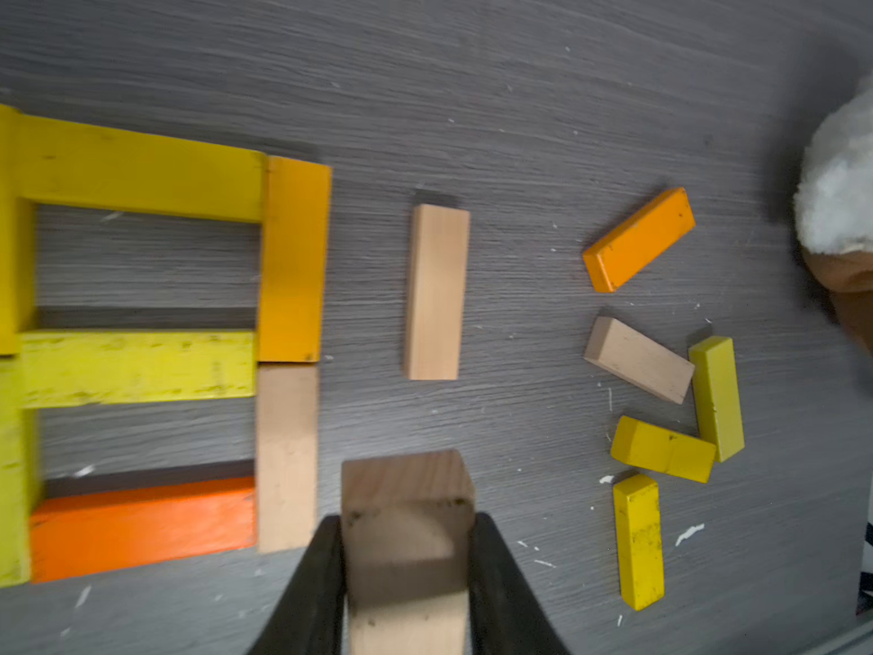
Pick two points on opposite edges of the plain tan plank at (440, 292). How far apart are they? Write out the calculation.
Actual size: about 3.2 cm
Endpoints: (408, 291), (464, 294)
Size in pixels = sqrt((464 - 408)^2 + (294 - 291)^2) = 56 px
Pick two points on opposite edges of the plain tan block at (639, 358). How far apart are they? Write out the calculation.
Actual size: about 3.3 cm
Endpoints: (628, 382), (650, 339)
Size in pixels = sqrt((650 - 628)^2 + (382 - 339)^2) = 48 px
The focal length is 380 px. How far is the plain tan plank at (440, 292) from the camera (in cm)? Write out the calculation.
Distance from the camera = focal length * actual size / size in pixels = 380 * 3.2 / 56 = 21.7 cm
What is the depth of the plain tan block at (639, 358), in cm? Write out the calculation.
Distance from the camera = focal length * actual size / size in pixels = 380 * 3.3 / 48 = 26.1 cm
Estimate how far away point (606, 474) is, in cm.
28.3
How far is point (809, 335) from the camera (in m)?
0.354
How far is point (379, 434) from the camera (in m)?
0.221
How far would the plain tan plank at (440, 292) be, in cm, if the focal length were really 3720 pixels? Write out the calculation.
Distance from the camera = focal length * actual size / size in pixels = 3720 * 3.2 / 56 = 212.6 cm
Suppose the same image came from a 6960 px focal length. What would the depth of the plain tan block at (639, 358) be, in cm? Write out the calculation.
Distance from the camera = focal length * actual size / size in pixels = 6960 * 3.3 / 48 = 478.5 cm
